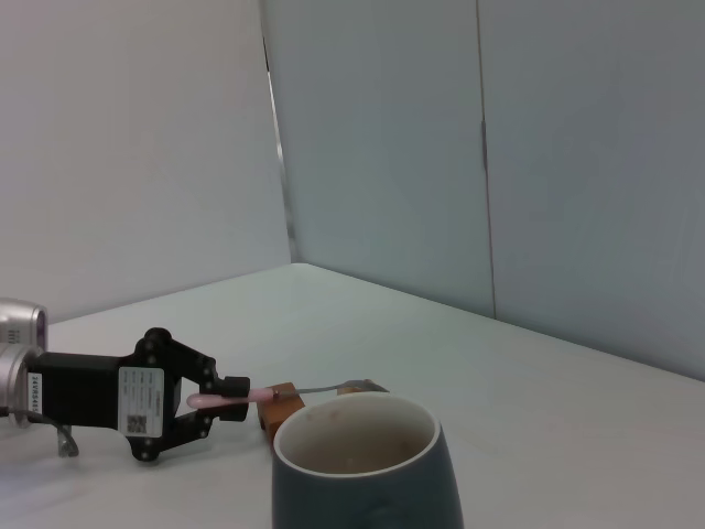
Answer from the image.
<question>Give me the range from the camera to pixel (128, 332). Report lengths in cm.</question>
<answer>I'd estimate 77.7cm.</answer>
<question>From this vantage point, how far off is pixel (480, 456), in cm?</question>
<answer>It's 44.9cm away.</answer>
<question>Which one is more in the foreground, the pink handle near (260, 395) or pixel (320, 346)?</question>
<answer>The pink handle near (260, 395), I think.</answer>
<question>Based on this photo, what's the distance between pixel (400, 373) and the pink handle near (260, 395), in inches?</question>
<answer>Roughly 5.9in.</answer>
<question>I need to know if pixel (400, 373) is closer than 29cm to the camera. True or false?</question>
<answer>false</answer>
